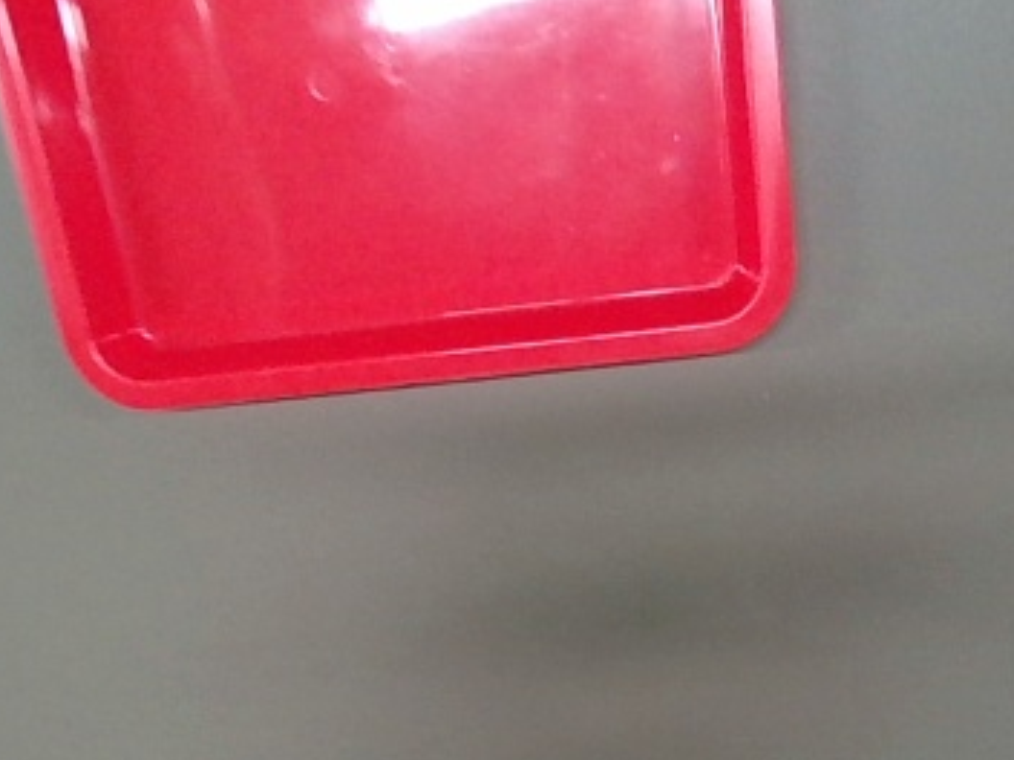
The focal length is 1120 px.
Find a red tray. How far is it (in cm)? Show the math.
Position in the image: (384, 99)
Edge pixels: (3, 114), (776, 58)
Span in pixels = √((776 − 3)² + (114 − 58)²) = 775 px
True span ≈ 32.9 cm
Depth = focal length × true span / span in pixels = 1120 × 32.9 / 775 = 47.5 cm
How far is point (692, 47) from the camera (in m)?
0.474
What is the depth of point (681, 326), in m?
0.487
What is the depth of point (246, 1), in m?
0.481
